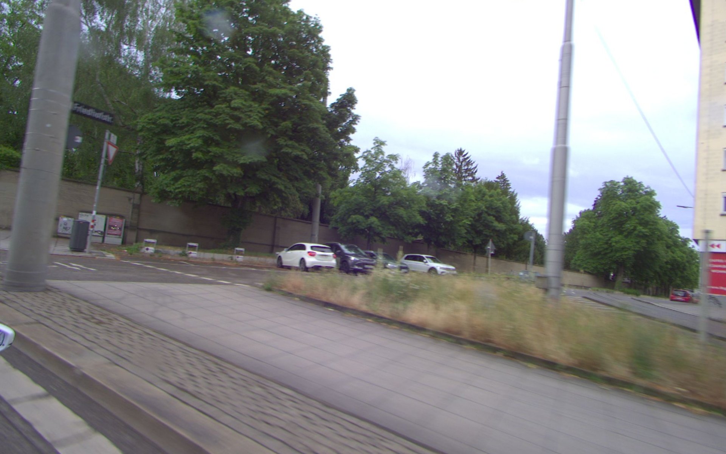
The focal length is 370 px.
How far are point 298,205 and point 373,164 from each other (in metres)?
13.3

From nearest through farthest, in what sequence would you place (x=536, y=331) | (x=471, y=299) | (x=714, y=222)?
(x=536, y=331)
(x=471, y=299)
(x=714, y=222)

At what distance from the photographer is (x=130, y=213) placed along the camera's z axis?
2096 cm

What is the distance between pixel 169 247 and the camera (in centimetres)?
1947

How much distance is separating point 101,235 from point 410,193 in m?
18.7

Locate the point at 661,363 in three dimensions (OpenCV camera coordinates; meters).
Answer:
(4.88, 1.99, 6.13)

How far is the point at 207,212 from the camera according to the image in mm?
23519

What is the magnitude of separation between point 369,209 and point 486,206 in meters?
12.9

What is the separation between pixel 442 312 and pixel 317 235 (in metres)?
18.2

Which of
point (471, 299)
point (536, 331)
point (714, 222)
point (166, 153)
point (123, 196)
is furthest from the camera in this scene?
point (714, 222)

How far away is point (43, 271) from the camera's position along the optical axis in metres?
5.56

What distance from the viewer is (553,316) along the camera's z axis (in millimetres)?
6847

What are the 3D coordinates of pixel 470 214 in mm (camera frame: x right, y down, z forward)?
(9510, -1952, 33467)

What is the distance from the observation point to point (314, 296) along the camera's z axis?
8525 millimetres

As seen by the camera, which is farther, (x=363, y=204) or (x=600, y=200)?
(x=600, y=200)

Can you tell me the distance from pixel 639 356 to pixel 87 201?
937 inches

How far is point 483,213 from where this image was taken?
33.8 meters

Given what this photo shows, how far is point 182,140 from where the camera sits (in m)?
17.3

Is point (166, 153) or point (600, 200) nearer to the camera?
point (166, 153)

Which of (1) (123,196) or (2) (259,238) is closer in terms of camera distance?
(1) (123,196)

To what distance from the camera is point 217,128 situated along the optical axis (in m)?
18.4

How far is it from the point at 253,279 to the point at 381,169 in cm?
1737

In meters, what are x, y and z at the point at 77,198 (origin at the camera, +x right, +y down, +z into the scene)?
(-14.99, -1.96, 19.45)
